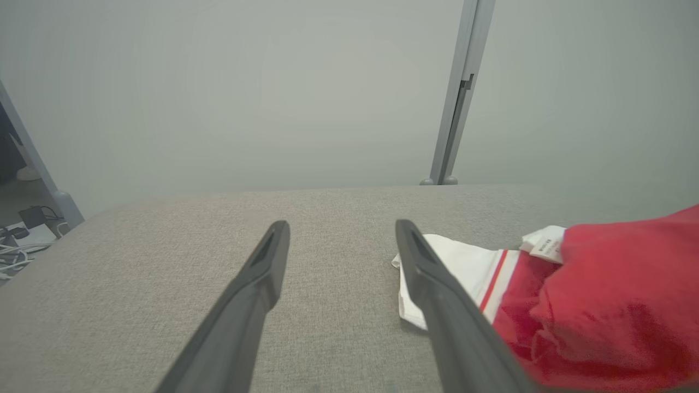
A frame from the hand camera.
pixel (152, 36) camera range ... 50.8 centimetres.
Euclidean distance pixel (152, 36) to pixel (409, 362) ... 70.0 centimetres.
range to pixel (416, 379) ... 17.2 centimetres.
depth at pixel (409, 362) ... 18.1 centimetres.
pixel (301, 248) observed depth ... 28.0 centimetres.
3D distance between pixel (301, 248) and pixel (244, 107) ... 45.7 centimetres.
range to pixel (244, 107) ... 59.9 centimetres.
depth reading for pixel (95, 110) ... 56.6 centimetres.
